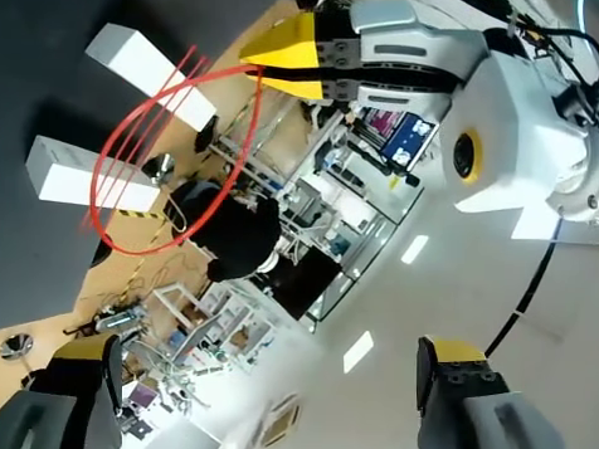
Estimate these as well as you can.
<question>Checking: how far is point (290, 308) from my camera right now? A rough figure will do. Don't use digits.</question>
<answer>Two hundred twenty-one centimetres.</answer>
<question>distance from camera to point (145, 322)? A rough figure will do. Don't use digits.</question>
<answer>Two hundred sixty-four centimetres.</answer>
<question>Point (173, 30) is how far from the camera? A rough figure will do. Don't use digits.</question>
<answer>Thirty-six centimetres.</answer>
